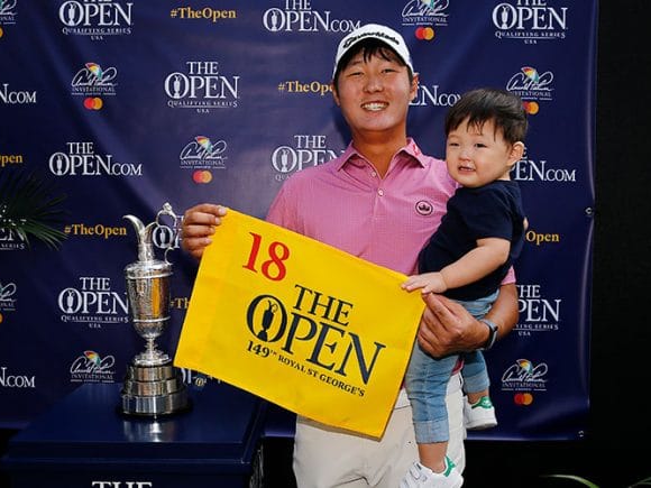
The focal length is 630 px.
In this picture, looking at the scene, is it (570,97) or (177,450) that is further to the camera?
(570,97)

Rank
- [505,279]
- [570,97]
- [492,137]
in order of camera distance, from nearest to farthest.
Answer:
1. [492,137]
2. [505,279]
3. [570,97]

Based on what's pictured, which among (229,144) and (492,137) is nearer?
(492,137)

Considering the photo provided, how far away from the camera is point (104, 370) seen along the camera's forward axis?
2962mm

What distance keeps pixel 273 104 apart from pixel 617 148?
1.61 metres

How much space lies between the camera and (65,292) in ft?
9.72

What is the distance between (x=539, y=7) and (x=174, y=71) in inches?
65.8

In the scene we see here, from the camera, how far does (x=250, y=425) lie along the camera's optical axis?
1.71 meters

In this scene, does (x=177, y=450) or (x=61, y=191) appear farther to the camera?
(x=61, y=191)

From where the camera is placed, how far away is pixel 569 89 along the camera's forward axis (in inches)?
112

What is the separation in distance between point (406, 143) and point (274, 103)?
3.94 ft

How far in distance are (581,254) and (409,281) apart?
1.64m

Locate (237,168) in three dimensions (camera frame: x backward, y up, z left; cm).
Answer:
(-293, 35, 41)

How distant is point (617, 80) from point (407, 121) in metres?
1.00

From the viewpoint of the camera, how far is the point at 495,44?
2.84m

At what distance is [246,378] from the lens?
5.41 feet

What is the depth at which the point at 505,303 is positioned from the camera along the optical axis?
1789mm

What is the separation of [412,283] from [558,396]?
173 centimetres

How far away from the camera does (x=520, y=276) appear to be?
2.90 metres

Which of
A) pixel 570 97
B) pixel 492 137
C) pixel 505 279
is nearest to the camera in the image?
pixel 492 137

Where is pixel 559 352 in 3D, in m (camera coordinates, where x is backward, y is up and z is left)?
(-2.90, -0.50, -1.07)

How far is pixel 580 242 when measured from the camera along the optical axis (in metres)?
2.86

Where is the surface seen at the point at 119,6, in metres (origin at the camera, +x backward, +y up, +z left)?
(-2.88, 1.09, 0.95)
